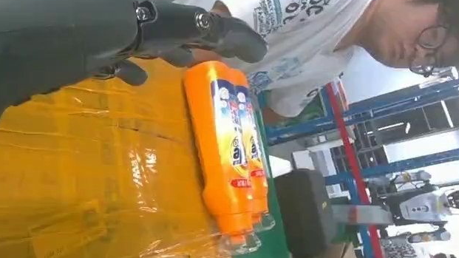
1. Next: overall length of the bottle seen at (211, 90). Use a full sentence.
The overall length of the bottle seen at (211, 90) works out to 29.5cm.
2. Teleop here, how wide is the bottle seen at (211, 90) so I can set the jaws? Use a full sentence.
The bottle seen at (211, 90) has a width of 6.9cm.
